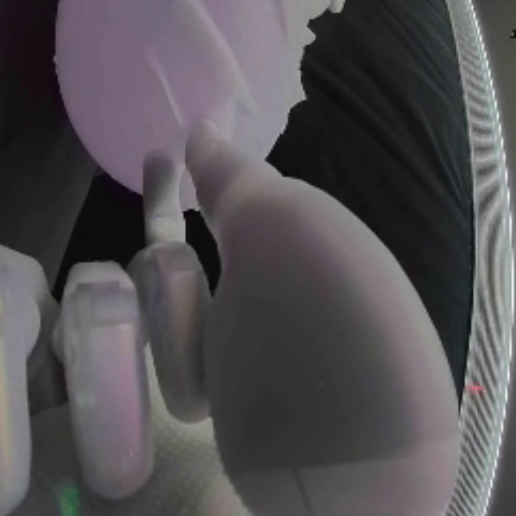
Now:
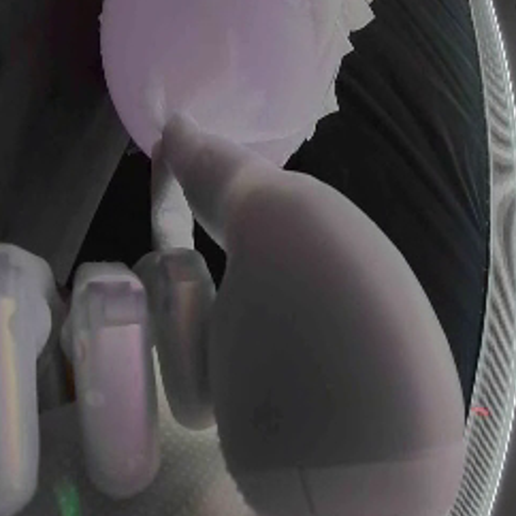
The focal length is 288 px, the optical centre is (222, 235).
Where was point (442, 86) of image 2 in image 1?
[419, 70]
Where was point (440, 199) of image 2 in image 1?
[422, 183]
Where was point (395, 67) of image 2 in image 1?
[370, 55]
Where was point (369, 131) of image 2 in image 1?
[347, 122]
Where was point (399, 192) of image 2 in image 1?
[380, 181]
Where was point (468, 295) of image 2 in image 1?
[455, 275]
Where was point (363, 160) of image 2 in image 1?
[342, 153]
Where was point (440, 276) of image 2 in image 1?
[426, 260]
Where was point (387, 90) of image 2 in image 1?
[363, 80]
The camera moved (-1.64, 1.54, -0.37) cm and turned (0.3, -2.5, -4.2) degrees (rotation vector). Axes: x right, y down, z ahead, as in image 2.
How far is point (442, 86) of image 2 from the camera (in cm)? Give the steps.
Same point in image 1: (419, 70)
Lens distortion: too large to triangulate
Depth by eye ≈ 101.1 cm
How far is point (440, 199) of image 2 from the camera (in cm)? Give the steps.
Same point in image 1: (422, 183)
Lens distortion: too large to triangulate
Depth by eye ≈ 93.4 cm
